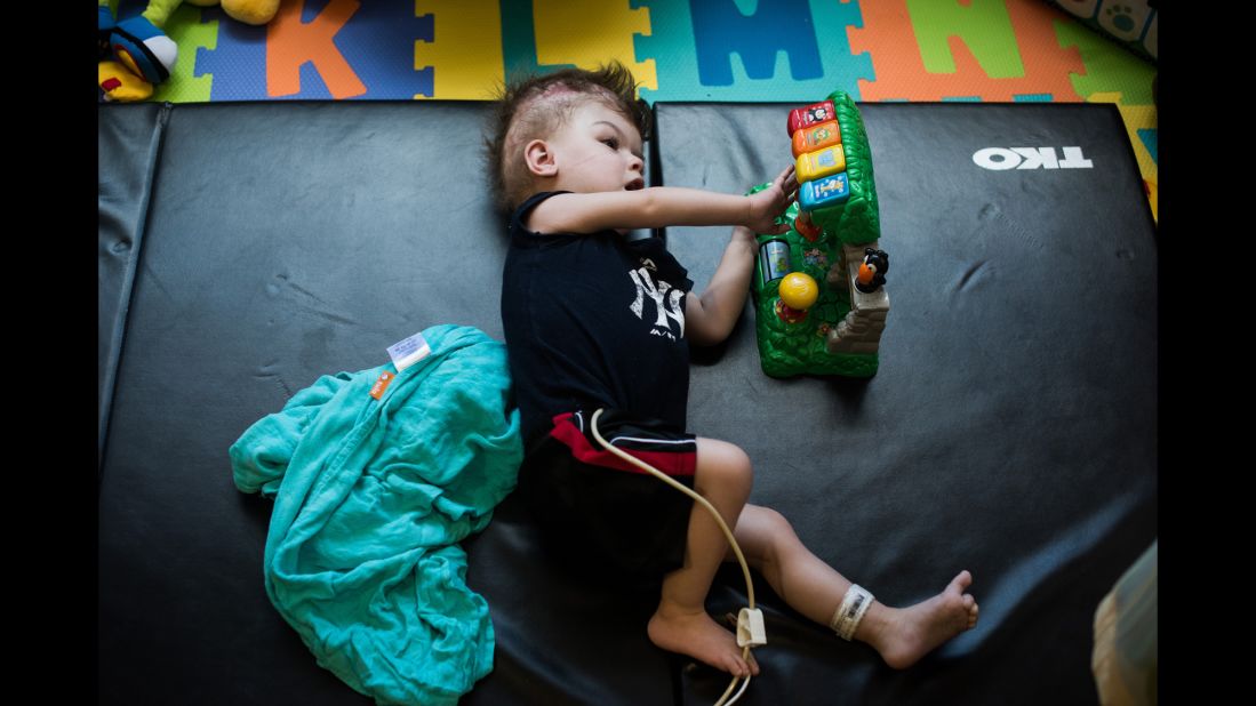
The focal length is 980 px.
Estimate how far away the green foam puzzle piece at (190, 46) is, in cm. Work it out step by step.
Endpoints: (192, 6), (181, 102)
Physical span ≈ 20.7 cm
Span in the image = √((192 − 181)² + (102 − 6)²) = 97 px
Distance from the camera = focal length × physical span ÷ span in the image = 980 × 20.7 ÷ 97 = 209.1 cm
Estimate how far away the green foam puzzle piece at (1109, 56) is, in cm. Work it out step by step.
Endpoints: (1058, 41), (1152, 95)
Physical span ≈ 23.9 cm
Span in the image = √((1152 − 1058)² + (95 − 41)²) = 108 px
Distance from the camera = focal length × physical span ÷ span in the image = 980 × 23.9 ÷ 108 = 216.9 cm
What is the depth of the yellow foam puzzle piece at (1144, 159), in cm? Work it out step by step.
Endpoints: (1087, 96), (1157, 218)
Physical span ≈ 30.1 cm
Span in the image = √((1157 − 1087)² + (218 − 96)²) = 141 px
Distance from the camera = focal length × physical span ÷ span in the image = 980 × 30.1 ÷ 141 = 209.2 cm
